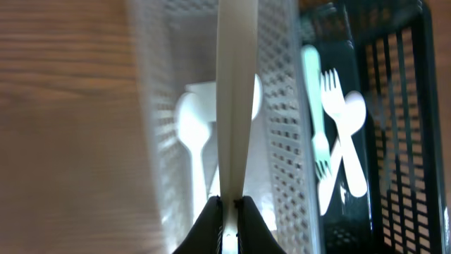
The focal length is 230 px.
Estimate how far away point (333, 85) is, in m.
0.270
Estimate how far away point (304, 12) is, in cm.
18.8
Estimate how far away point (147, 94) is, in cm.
26.0
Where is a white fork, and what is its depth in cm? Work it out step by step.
Position in the image: (332, 99)
Opposite edges: (325, 73), (358, 196)
Apparent size = √((358 - 325)² + (196 - 73)²) = 127 px
True size ≈ 16.3 cm
Depth = focal length × true size / apparent size = 230 × 16.3 / 127 = 29.5 cm
